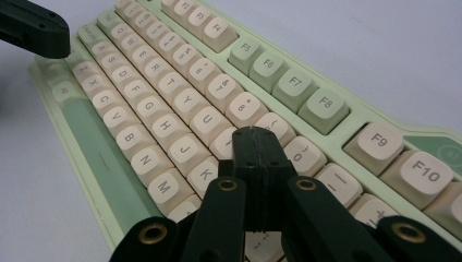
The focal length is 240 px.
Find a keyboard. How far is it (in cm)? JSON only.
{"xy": [170, 78], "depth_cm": 14.7}
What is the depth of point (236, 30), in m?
0.159
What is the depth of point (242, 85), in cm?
13.6
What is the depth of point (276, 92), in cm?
12.7
